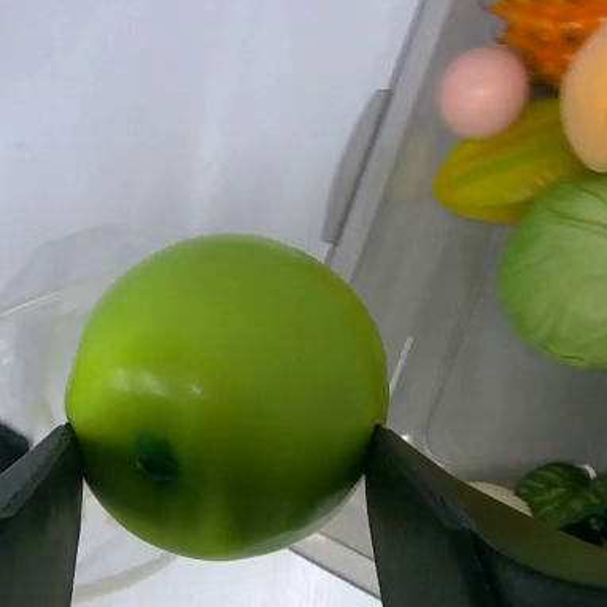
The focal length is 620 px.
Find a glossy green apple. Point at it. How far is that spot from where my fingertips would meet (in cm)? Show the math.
Where the fingertips would meet: at (227, 440), depth ≈ 14.9 cm
Glossy green apple: at (226, 388), depth ≈ 11.8 cm
Ahead = object depth - fingertip depth = 11.8 - 14.9 = -3.1 cm
Right of the fingertips ≈ 0.0 cm
Down from the fingertips ≈ -1.4 cm
Straight-line distance = √(ahead² + right² + down²) = √((-3.1)² + 0.0² + (-1.4)²) = 3.4 cm
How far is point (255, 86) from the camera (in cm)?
48.4
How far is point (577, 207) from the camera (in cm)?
29.4
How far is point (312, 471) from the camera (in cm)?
12.5
